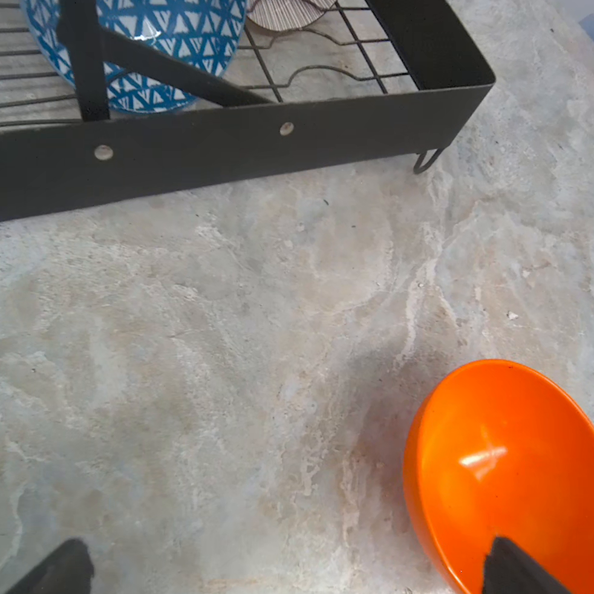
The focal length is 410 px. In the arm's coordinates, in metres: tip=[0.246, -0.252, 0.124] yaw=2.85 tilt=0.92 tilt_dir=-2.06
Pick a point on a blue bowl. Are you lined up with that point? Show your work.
Blue bowl: at (170, 1)
Going straight down, the gripper lands at: (224, 544)
Error right in the picture ≈ -0.057 m
Error up in the picture ≈ 0.289 m
Picture right, in the arm's axes = (cos(yaw), sin(yaw)) = (cos(2.85), sin(2.85)) = (-0.958, 0.287)
Picture up, in the arm's axes = (-sin(yaw), cos(yaw)) = (-0.287, -0.958)
Move = error right × picture right + error up × picture up = -0.057 × (-0.958, 0.287) + 0.289 × (-0.287, -0.958) = (-0.028, -0.293) m
New position = tip + move = (0.246, -0.252) + (-0.028, -0.293) = (0.218, -0.545) m
Length of the move = √((-0.028)² + (-0.293)²) = 0.294 m
Lined up (within 0.02 m)? 0.294 ≥ 0.02, so no
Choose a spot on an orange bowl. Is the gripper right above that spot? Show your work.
Orange bowl: at (509, 470)
Going straight down, the gripper lands at: (224, 544)
Error right in the picture ≈ 0.154 m
Error up in the picture ≈ 0.033 m
Picture right, in the arm's axes = (cos(yaw), sin(yaw)) = (cos(2.85), sin(2.85)) = (-0.958, 0.287)
Picture up, in the arm's axes = (-sin(yaw), cos(yaw)) = (-0.287, -0.958)
Move = error right × picture right + error up × picture up = 0.154 × (-0.958, 0.287) + 0.033 × (-0.287, -0.958) = (-0.157, 0.013) m
New position = tip + move = (0.246, -0.252) + (-0.157, 0.013) = (0.089, -0.239) m
Length of the move = √((-0.157)² + 0.013²) = 0.158 m
Lined up (within 0.02 m)? 0.158 ≥ 0.02, so no
